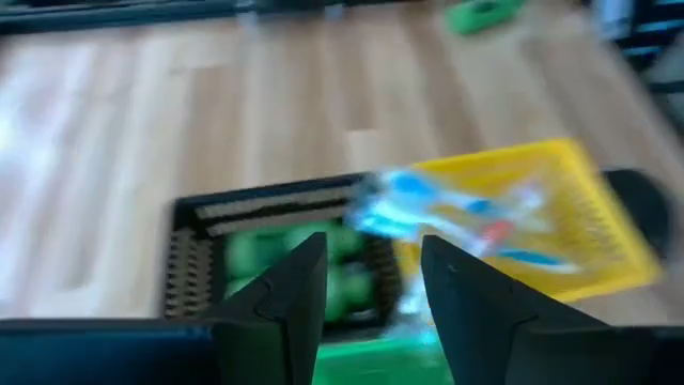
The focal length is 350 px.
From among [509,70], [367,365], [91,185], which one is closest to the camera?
[367,365]

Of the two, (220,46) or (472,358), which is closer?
(472,358)

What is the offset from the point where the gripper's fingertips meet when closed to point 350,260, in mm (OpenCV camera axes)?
(-6, 31, 157)

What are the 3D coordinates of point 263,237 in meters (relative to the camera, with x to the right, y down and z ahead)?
(-0.061, 0.032, 0.263)

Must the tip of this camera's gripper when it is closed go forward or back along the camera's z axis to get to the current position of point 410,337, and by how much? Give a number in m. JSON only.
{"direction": "forward", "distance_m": 0.091}

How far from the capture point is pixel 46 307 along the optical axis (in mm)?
266

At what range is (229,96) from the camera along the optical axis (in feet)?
1.217

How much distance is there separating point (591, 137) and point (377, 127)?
212 mm

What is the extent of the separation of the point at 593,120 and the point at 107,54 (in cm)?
54.6

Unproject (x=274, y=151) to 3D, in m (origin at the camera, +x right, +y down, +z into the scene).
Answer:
(-0.068, -0.043, 0.336)

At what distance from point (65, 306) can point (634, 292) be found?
0.442 m

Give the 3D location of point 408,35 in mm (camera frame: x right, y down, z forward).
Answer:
(78, -192, 415)

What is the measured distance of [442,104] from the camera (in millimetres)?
363

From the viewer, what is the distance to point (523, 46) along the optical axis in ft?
1.327

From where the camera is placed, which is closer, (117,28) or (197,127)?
(197,127)

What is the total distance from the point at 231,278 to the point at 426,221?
15.2 cm

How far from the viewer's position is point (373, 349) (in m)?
0.199

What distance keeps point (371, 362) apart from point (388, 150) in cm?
19.5

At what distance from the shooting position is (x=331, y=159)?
330 mm

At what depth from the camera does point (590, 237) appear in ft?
0.833

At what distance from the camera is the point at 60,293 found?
0.891ft

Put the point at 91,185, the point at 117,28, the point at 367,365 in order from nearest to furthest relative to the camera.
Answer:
the point at 367,365
the point at 91,185
the point at 117,28

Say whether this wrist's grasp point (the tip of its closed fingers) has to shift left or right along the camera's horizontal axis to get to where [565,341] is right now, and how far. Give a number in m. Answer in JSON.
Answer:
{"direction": "right", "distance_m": 0.020}

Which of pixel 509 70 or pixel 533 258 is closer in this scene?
pixel 533 258

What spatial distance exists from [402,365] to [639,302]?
7.85 inches

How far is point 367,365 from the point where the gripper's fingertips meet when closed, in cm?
12.8

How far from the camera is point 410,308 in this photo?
190mm
